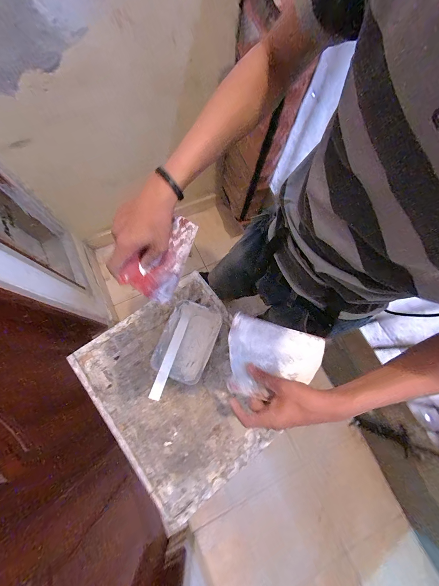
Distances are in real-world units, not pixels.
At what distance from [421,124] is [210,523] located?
5.472 feet

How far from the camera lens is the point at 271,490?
1.32 metres

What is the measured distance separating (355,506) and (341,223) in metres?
1.66

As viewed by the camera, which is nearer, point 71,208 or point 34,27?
point 34,27

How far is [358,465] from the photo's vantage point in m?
1.38

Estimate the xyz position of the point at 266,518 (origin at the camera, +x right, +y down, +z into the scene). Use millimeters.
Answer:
(242, 1172, 1288)

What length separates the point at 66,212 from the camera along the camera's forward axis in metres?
1.24

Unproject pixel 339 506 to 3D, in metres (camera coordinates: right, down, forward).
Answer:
(0.638, 1.129, 1.313)

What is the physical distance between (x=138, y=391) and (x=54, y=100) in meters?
0.97

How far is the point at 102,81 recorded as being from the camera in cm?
85.3

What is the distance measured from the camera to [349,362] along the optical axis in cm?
107.4

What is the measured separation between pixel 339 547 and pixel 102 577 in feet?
3.60

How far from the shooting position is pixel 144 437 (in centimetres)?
56.4

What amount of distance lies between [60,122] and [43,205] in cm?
37.3

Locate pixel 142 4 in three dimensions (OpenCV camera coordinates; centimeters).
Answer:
(-22.0, -82.3, 70.7)

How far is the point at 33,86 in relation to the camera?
0.75 meters

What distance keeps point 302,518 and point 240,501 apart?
336 millimetres

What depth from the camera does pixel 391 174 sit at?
0.26 metres

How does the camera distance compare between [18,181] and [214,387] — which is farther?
[18,181]

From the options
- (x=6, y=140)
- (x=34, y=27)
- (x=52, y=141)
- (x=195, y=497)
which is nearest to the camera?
(x=195, y=497)

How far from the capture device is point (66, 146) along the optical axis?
101.7 cm

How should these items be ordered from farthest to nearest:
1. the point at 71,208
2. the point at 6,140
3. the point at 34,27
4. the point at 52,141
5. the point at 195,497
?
the point at 71,208 → the point at 52,141 → the point at 6,140 → the point at 34,27 → the point at 195,497
